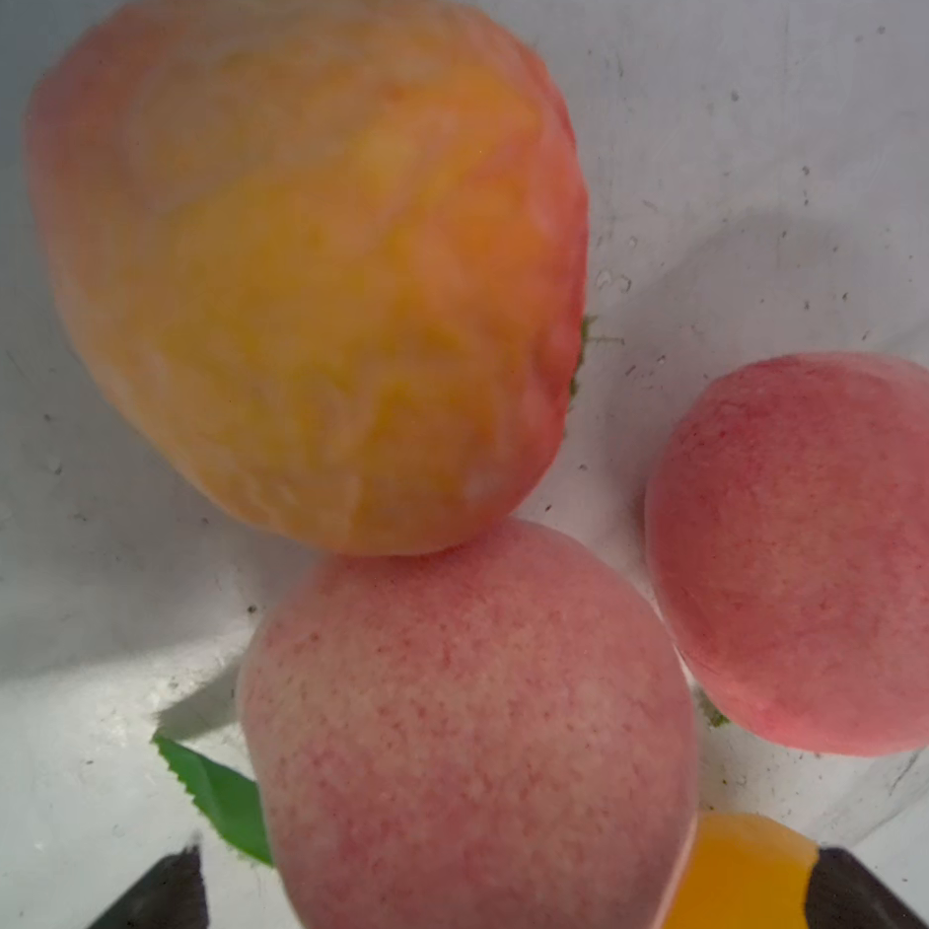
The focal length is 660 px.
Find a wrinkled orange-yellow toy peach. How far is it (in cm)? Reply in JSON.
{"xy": [304, 152], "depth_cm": 6.4}
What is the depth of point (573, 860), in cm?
8.4
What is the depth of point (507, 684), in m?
0.09
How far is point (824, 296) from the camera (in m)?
0.16
